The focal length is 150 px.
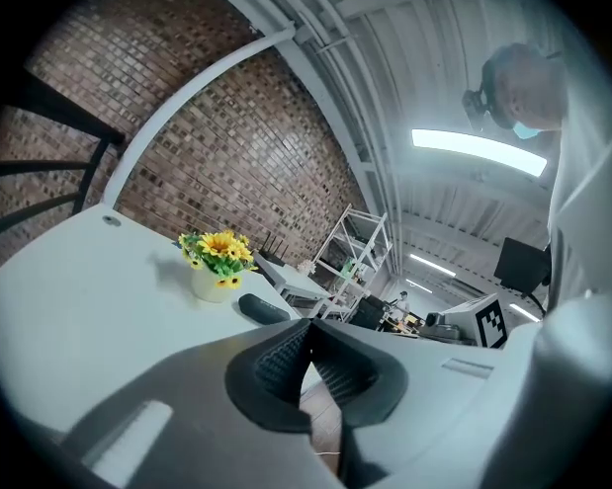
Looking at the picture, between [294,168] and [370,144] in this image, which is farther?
[370,144]

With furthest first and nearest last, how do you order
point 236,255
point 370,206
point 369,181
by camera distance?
point 370,206 > point 369,181 > point 236,255

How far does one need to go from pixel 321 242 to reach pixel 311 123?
1.491 m

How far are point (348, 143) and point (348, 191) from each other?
26.44 inches

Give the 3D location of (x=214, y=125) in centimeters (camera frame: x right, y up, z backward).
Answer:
(-67.4, 86.4, -81.6)

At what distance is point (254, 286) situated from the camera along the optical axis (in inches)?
24.30

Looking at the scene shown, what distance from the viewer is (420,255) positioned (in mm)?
3845

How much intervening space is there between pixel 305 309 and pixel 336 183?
2013 millimetres

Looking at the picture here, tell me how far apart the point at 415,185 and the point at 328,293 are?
7.704 feet

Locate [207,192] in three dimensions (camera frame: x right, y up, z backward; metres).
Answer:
(-0.752, 0.398, -0.985)

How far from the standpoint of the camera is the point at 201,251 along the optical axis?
305 mm

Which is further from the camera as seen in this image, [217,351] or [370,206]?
[370,206]

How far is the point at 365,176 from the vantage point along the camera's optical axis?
2228mm

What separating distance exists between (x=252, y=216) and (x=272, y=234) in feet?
0.979

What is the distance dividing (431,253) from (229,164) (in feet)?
16.913

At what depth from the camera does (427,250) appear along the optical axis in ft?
12.040

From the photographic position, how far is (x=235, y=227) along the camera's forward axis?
4.093ft

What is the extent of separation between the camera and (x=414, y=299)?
442.5cm

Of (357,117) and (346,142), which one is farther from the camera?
(346,142)

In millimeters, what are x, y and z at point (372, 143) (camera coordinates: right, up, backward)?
(819, 1259, -1553)

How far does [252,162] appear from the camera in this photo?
1123 mm

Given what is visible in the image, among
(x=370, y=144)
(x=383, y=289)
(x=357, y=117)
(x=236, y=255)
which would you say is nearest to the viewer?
(x=236, y=255)

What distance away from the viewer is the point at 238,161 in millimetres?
1050
